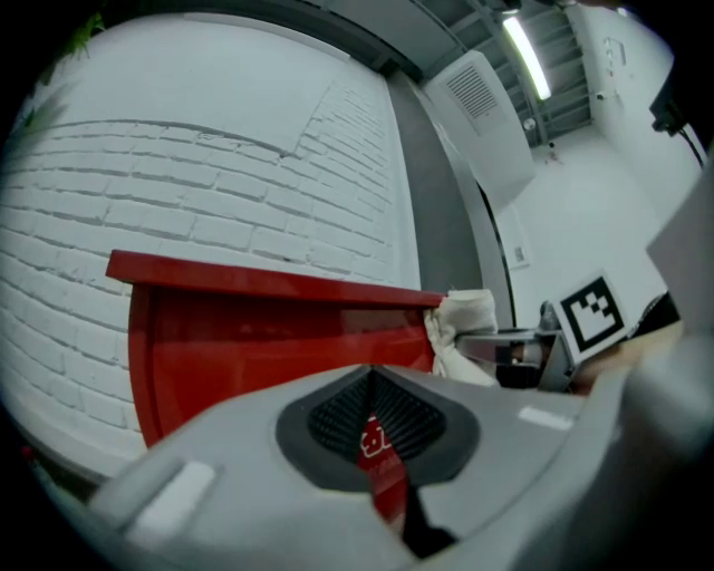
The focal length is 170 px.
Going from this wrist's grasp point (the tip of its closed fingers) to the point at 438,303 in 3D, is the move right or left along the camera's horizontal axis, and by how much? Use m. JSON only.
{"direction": "right", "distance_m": 0.090}

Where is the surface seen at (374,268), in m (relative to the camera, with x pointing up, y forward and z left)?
(0.043, 0.485, -0.034)

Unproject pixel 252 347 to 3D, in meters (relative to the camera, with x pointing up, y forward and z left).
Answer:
(-0.043, 0.097, 0.073)

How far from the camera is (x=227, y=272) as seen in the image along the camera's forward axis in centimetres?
8.4

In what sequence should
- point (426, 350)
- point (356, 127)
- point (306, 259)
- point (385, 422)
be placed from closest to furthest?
point (385, 422), point (426, 350), point (306, 259), point (356, 127)

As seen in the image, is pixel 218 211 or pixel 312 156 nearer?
pixel 218 211

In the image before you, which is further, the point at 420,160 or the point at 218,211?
the point at 420,160

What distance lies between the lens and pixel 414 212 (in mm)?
600

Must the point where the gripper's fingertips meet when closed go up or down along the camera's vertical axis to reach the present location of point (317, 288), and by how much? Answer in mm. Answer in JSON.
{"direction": "up", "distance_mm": 50}

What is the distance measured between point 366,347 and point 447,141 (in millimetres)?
973

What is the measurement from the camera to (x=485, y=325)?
176 mm

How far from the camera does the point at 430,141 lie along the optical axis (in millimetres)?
567

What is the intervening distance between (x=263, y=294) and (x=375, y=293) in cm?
8.9

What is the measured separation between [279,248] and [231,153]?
292 millimetres

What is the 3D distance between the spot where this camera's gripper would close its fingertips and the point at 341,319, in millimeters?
44

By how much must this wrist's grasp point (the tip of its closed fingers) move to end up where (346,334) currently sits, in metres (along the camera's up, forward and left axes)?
(0.010, 0.028, 0.022)

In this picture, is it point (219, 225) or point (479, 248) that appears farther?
point (479, 248)

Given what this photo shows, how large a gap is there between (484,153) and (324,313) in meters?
3.031

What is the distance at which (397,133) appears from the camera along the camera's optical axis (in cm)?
75.9

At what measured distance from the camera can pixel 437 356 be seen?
0.654 ft

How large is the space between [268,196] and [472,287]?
21.66 inches

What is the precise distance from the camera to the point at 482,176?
2.113m

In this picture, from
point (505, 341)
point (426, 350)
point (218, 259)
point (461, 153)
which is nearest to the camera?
point (505, 341)

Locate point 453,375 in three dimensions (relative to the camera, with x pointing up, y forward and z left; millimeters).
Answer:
(-115, 179, -113)

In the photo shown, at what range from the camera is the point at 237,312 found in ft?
0.314

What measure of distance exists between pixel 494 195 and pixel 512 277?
143.2cm

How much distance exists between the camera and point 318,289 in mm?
117
